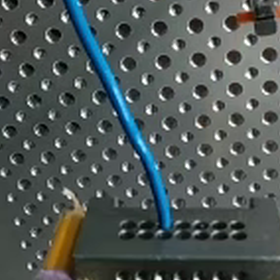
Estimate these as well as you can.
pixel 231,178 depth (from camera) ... 14.7 in
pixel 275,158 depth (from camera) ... 14.3 in
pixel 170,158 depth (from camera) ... 14.6 in
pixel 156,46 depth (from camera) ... 13.2 in
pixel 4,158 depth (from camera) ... 15.2 in
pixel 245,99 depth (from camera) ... 13.6 in
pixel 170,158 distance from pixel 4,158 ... 4.2 in
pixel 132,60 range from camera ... 13.6 in
